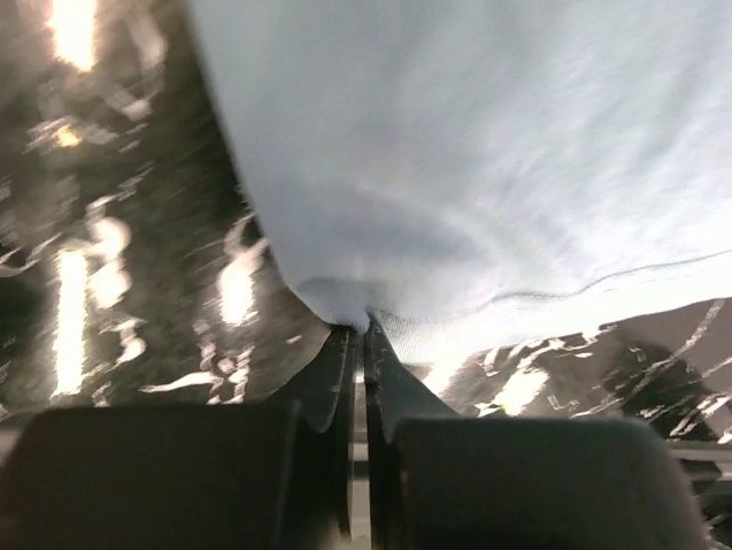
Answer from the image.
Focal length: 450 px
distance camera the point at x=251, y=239 4.8 inches
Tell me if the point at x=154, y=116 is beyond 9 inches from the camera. no
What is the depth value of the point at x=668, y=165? 5.3 inches
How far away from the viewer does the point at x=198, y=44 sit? 3.5 inches
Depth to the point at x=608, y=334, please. 7.4 inches
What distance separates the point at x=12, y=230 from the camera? 4.1 inches
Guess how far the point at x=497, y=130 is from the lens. 4.6 inches
